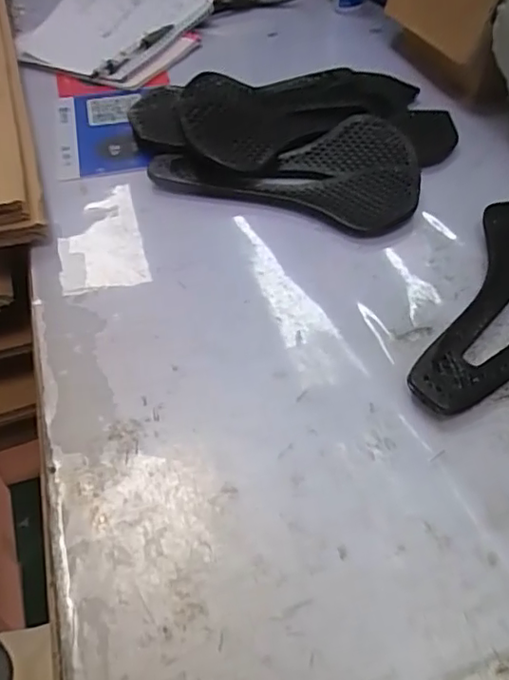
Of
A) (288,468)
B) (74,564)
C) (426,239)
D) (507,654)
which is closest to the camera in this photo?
(507,654)

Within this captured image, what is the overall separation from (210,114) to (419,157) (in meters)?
0.18

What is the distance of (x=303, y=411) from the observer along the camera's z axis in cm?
34.4

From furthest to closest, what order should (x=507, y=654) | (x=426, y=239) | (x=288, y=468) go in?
(x=426, y=239)
(x=288, y=468)
(x=507, y=654)

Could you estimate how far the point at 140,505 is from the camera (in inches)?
12.15

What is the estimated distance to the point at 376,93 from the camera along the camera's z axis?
22.12 inches

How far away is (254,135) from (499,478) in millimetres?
337

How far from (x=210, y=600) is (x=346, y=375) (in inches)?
6.09

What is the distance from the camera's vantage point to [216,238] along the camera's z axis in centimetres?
44.8

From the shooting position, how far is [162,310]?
40.5cm

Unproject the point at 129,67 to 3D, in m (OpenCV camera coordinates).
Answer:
(-0.140, -0.306, 0.647)

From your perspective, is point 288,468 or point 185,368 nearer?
point 288,468

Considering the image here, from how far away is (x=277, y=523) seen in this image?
298 millimetres

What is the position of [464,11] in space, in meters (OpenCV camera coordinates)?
(0.198, -0.309, 0.538)

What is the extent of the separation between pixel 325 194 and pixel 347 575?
30.0cm

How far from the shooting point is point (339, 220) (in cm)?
45.1

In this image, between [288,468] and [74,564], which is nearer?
[74,564]

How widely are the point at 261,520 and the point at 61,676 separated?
0.11 metres

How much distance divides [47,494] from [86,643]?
8.2cm

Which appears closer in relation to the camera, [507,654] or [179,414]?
[507,654]

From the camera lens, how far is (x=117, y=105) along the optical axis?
608 millimetres

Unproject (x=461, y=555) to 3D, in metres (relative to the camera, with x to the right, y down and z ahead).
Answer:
(0.102, 0.106, 0.284)

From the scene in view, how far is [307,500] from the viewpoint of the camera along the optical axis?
307 mm
